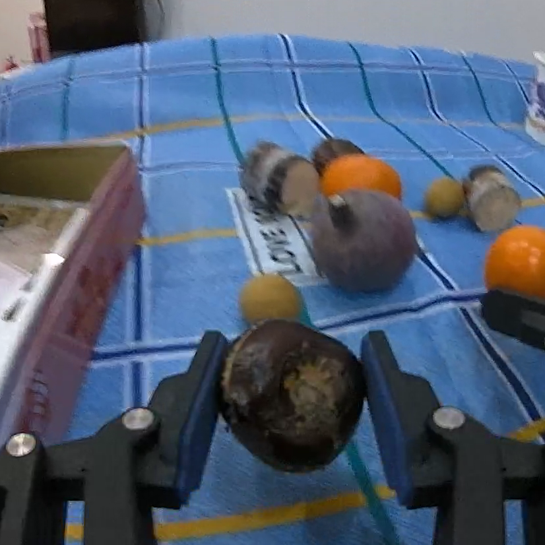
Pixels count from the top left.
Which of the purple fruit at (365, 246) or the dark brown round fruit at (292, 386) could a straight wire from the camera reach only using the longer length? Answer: The purple fruit
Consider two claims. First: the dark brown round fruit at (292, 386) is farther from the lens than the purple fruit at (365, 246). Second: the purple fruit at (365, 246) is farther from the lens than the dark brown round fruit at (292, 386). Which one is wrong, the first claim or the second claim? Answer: The first claim
